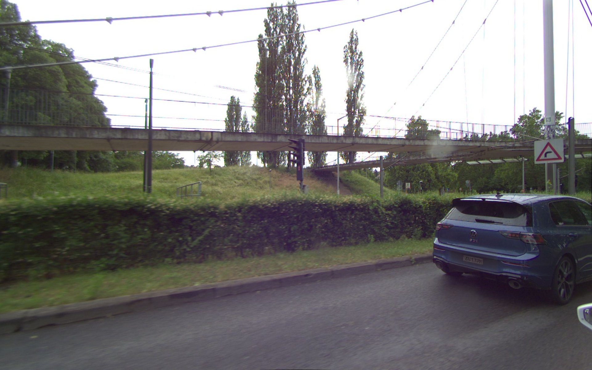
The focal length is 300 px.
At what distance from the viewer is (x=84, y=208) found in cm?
509

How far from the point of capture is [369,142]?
1753 centimetres

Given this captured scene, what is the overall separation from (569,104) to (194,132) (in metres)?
33.9

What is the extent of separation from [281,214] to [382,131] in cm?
1259

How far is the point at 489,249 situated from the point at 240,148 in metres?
14.3

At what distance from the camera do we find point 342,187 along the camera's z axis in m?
49.8

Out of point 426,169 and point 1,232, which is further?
point 426,169

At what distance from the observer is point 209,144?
1419cm

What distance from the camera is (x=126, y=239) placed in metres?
5.61

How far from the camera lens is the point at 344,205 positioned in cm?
813

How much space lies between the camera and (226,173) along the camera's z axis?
45962 millimetres

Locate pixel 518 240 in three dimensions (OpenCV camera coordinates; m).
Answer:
(2.68, 0.62, 3.69)

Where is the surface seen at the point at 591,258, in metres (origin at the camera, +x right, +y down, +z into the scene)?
(4.56, 1.06, 4.71)

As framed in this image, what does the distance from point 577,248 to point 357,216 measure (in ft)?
15.5

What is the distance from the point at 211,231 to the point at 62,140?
28.7 ft

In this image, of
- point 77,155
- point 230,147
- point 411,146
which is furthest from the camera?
point 77,155

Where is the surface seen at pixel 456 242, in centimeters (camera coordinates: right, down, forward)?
(207, 70, 397)

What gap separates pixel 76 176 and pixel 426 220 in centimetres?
3652

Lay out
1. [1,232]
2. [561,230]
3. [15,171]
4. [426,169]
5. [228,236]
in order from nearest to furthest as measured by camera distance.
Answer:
[561,230], [1,232], [228,236], [15,171], [426,169]

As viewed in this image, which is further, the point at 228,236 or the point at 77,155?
the point at 77,155

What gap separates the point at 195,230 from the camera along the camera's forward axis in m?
6.13

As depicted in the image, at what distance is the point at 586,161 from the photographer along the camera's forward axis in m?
57.0
